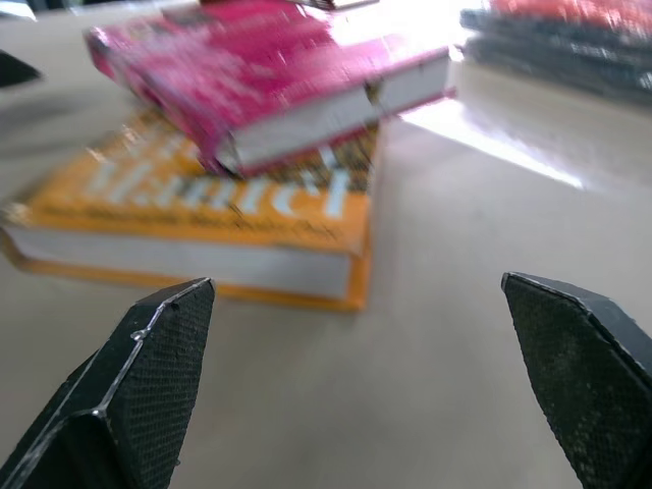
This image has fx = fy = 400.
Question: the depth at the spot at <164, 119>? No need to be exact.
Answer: approximately 23 centimetres

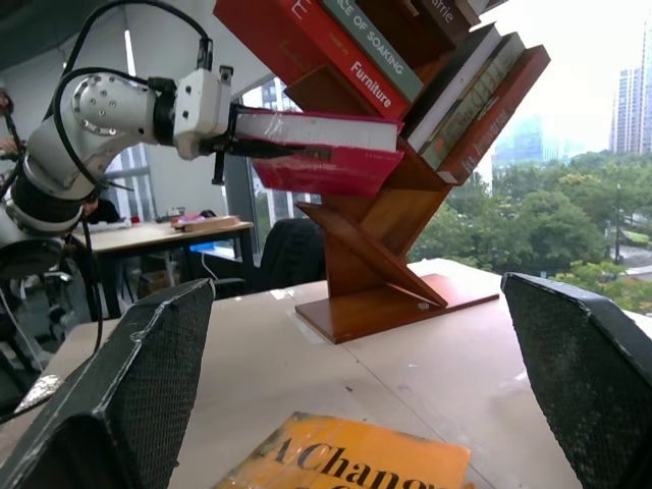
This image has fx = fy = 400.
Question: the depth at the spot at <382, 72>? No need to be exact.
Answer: approximately 47 centimetres

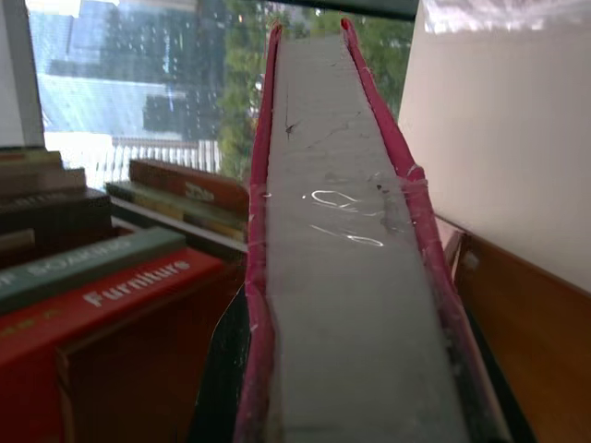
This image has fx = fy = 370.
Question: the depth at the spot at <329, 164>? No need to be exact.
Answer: approximately 9 centimetres

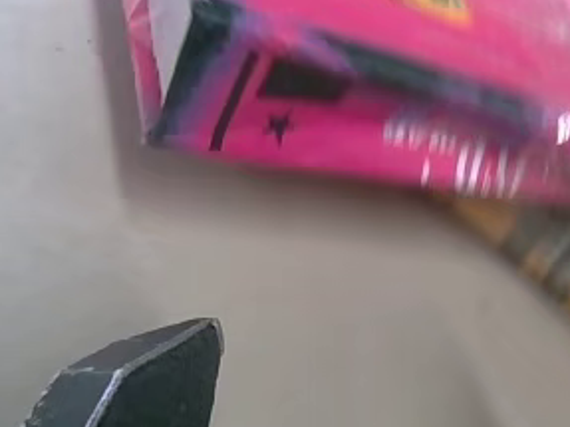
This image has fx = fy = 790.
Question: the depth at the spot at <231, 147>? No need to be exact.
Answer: approximately 14 centimetres

